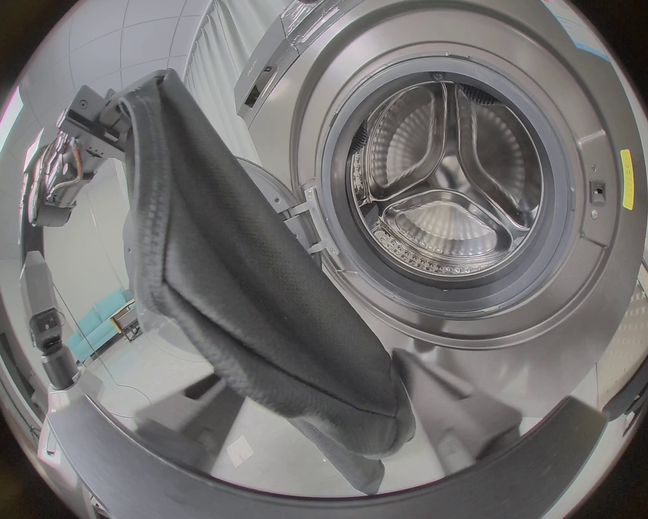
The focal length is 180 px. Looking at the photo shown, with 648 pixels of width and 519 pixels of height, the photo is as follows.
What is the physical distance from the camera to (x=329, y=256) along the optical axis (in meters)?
0.351

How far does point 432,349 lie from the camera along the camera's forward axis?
0.850ft

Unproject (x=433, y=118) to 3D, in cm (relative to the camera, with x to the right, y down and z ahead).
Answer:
(26.0, -33.7, 30.6)

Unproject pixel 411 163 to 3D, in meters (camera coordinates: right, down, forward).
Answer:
(0.229, -0.255, 0.401)

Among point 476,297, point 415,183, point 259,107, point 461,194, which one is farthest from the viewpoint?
point 415,183

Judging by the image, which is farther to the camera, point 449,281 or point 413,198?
point 413,198

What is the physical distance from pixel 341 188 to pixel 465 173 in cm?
30.9

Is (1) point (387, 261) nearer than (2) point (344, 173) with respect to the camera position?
No

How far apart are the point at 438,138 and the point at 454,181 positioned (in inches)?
4.32

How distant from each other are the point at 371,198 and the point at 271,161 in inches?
13.37

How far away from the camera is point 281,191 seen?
28.0cm

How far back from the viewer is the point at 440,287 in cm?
27.1

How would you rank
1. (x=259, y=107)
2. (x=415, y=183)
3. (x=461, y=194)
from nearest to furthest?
(x=259, y=107)
(x=461, y=194)
(x=415, y=183)

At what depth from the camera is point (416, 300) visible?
252mm

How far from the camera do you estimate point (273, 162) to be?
0.316m

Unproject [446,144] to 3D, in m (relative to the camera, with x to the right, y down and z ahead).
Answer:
(0.280, -0.265, 0.310)

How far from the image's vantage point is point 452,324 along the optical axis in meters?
0.214

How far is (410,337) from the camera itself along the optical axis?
28.4 cm

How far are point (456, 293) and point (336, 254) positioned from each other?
0.219 m

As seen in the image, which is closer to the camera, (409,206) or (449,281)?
(449,281)

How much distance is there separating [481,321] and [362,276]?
0.201m

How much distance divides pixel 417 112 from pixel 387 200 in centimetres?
26.4

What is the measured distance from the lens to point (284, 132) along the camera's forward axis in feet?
0.839
